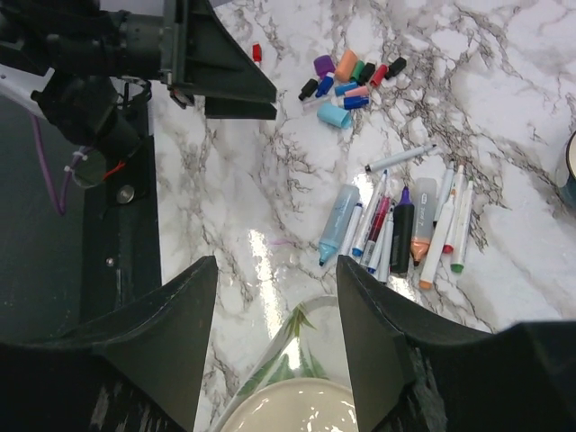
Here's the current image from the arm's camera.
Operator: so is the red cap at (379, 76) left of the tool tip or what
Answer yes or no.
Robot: no
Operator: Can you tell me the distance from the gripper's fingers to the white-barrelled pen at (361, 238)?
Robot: Something like 26.4 centimeters.
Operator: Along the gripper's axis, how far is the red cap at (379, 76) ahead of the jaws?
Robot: 37.0 centimeters in the pointing direction.
